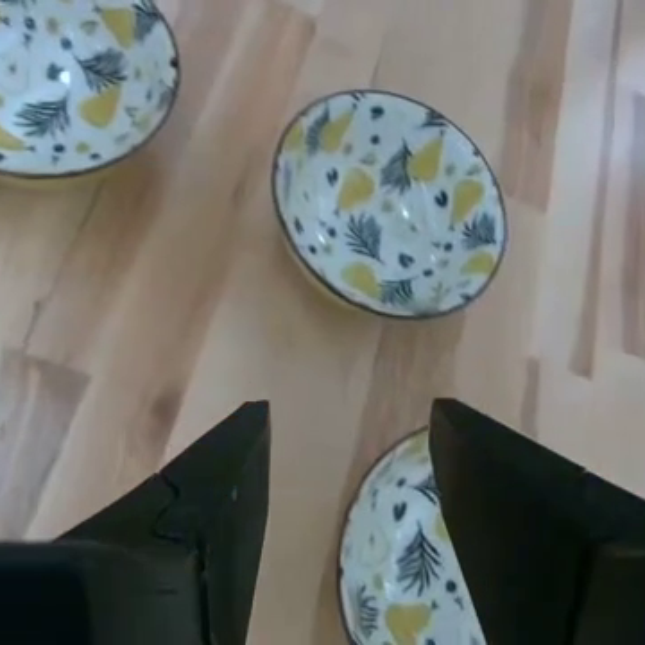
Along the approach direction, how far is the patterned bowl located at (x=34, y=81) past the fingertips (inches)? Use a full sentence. Along the gripper's pointing direction, the patterned bowl located at (x=34, y=81) lies ahead of the fingertips by 8.7 inches.
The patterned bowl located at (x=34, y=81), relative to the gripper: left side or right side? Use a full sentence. To grasp the patterned bowl located at (x=34, y=81), the jaws have to slide left.
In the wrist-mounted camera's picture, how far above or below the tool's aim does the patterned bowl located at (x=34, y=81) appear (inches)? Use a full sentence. In tool coordinates, the vertical delta from the gripper's pointing axis to the patterned bowl located at (x=34, y=81) is 2.9 inches up.
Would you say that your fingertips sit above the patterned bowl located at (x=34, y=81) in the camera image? No.
